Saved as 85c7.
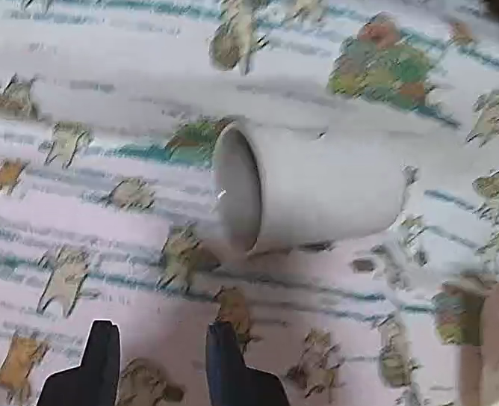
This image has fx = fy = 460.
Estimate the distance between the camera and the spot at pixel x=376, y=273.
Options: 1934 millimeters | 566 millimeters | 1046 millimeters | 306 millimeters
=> 306 millimeters
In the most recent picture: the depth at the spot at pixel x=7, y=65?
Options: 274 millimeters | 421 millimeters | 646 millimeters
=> 274 millimeters
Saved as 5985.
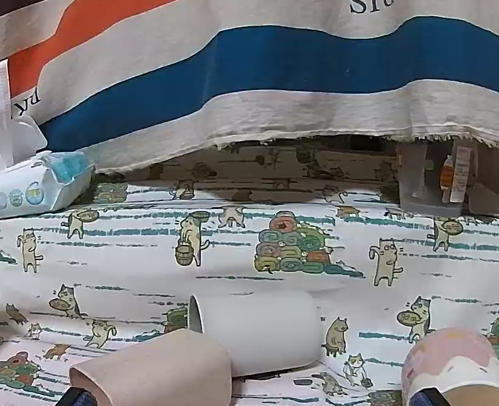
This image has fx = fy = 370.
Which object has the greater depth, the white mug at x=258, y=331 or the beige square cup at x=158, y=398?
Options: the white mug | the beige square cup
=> the white mug
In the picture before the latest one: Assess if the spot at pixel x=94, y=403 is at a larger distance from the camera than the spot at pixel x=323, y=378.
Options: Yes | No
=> No
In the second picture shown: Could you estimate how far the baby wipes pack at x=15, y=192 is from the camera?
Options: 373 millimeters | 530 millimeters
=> 373 millimeters
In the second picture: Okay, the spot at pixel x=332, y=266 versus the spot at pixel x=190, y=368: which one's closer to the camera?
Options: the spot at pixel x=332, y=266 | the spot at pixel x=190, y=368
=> the spot at pixel x=190, y=368
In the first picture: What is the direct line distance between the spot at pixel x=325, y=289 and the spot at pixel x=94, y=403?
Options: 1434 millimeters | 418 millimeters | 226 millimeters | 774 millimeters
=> 226 millimeters
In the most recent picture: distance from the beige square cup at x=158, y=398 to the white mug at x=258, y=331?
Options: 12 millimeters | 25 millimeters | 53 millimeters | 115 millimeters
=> 115 millimeters
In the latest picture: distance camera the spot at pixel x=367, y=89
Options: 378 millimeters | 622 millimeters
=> 378 millimeters
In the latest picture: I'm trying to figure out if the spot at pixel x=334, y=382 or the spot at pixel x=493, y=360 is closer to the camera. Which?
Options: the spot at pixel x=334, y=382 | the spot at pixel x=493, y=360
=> the spot at pixel x=493, y=360
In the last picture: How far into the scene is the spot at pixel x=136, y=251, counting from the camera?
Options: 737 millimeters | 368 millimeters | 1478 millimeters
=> 368 millimeters
